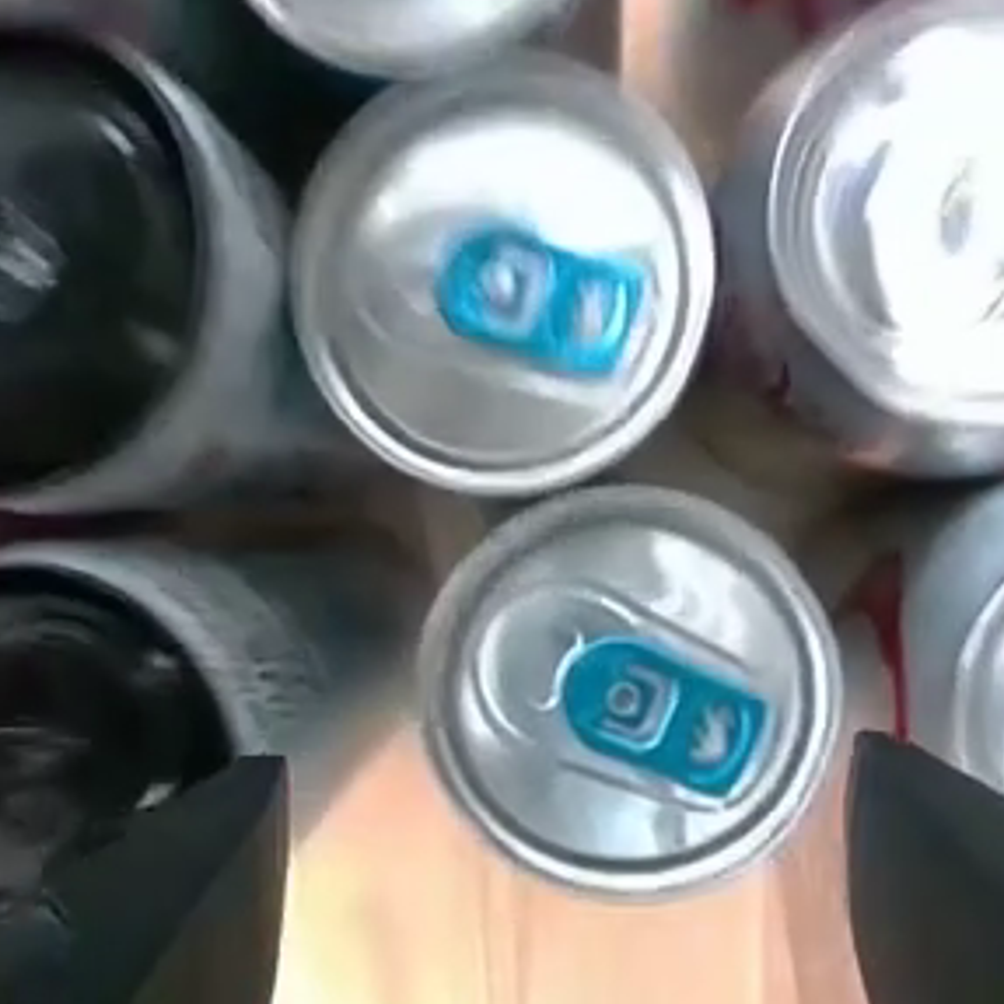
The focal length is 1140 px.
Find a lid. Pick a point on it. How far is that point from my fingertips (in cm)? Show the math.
Where the fingertips would meet: pixel (517, 809), depth: about 11.0 cm
Lid: pixel (627, 641), depth: about 13.5 cm
Ahead = object depth - fingertip depth = 13.5 - 11.0 = 2.5 cm
Right of the fingertips: about 1.5 cm
Down from the fingertips: about -1.5 cm
Straight-line distance = sqrt(ahead^2 + right^2 + down^2) = sqrt(2.5^2 + 1.5^2 + (-1.5)^2) = 3.3 cm
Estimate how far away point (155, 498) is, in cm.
14.0
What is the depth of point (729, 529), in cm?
13.2
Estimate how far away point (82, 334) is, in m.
0.122
